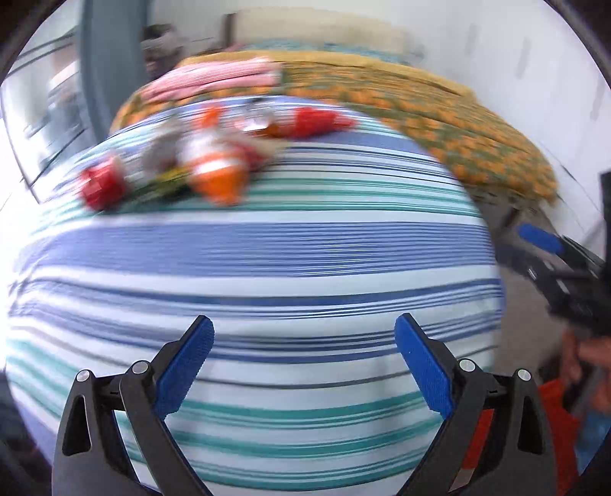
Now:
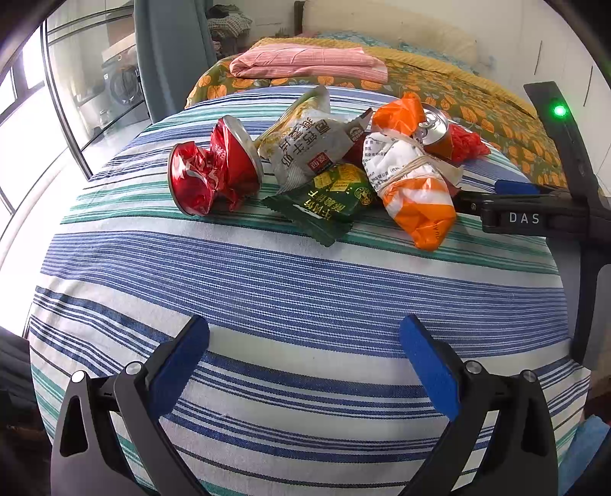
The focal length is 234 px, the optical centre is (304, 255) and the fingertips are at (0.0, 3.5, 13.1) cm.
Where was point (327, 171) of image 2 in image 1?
[174, 168]
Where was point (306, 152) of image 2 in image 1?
[155, 159]
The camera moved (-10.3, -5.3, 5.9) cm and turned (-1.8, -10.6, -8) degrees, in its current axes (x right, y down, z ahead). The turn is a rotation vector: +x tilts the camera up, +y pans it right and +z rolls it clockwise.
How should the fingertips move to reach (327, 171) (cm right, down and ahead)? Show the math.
Match in image 1: (174, 168)
Lens distortion: too large to triangulate
Depth ≈ 16.4 cm
Right of the camera ≈ 1.6 cm
Down from the camera ≈ -6.2 cm
From the fingertips = (right, down, depth) - fingertips = (1.6, -6.2, 16.4) - (0.0, 3.5, 13.1) = (1.6, -9.7, 3.3) cm
Between the fingers? no
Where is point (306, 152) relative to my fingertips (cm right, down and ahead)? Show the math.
Match in image 1: (155, 159)
Lens distortion: too large to triangulate
Depth ≈ 15.3 cm
Right of the camera ≈ 0.1 cm
Down from the camera ≈ -7.2 cm
From the fingertips = (right, down, depth) - fingertips = (0.1, -7.2, 15.3) - (0.0, 3.5, 13.1) = (0.1, -10.7, 2.2) cm
Between the fingers? no
